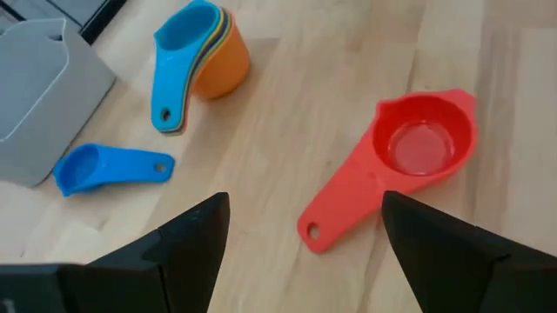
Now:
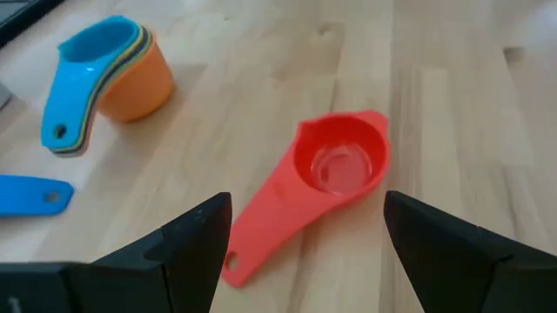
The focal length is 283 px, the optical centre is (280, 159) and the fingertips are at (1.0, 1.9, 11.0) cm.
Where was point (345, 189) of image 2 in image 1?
[424, 169]
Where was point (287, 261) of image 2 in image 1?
[364, 232]
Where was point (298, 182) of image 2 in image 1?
[376, 162]
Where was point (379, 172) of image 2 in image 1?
[461, 156]
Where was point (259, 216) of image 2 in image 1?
[339, 193]
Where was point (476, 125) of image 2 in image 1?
out of view
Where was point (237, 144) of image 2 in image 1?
[313, 120]
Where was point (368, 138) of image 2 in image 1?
[452, 118]
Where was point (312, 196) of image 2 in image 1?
[390, 177]
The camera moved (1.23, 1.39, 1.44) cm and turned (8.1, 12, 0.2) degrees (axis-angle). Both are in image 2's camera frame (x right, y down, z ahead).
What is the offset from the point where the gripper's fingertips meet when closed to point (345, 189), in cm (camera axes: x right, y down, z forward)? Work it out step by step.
In image 1: (424, 169)
Lens distortion: small
Without the rotation = (424, 169) rotated by (-8.1, -12, -0.2) degrees = (357, 207)
Parallax in y = 207 - 189 = 18 px
Pixels from centre = 207 - 159 = 48 px
Depth = (focal length × move down - pixels from centre × move ahead) / parallax = (283 × 1.39 - 48 × 1.44) / 18 = (393.37 - 69.12) / 18 = 324.25 / 18 = 18.0 cm
Right of the camera = (x - centre x) × depth / focal length = (345 - 280) × 18.0 / 283 = 4.1 cm
Down from the camera = (y - centre y) × depth / focal length = (189 - 159) × 18.0 / 283 = 1.9 cm
From the fingertips = (right, down, depth) - fingertips = (4.1, 1.9, 18.0) - (1.0, 1.9, 11.0) = (3.1, 0.0, 7.0) cm
Between the fingers? no
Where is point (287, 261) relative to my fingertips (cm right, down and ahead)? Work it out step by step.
In image 1: (364, 232)
Lens distortion: small
Without the rotation = (364, 232) rotated by (-8.1, -12, -0.2) degrees = (305, 273)
Parallax in x = 305 - 287 = 18 px
Pixels from centre = 305 - 280 = 25 px
Depth = (focal length × move right - pixels from centre × move ahead) / parallax = (283 × 1.23 - 25 × 1.44) / 18 = (348.09 - 36) / 18 = 312.09 / 18 = 17.3 cm
Right of the camera = (x - centre x) × depth / focal length = (287 - 280) × 17.3 / 283 = 0.4 cm
Down from the camera = (y - centre y) × depth / focal length = (261 - 159) × 17.3 / 283 = 6.2 cm
From the fingertips = (right, down, depth) - fingertips = (0.4, 6.2, 17.3) - (1.0, 1.9, 11.0) = (-0.6, 4.3, 6.3) cm
Between the fingers? no
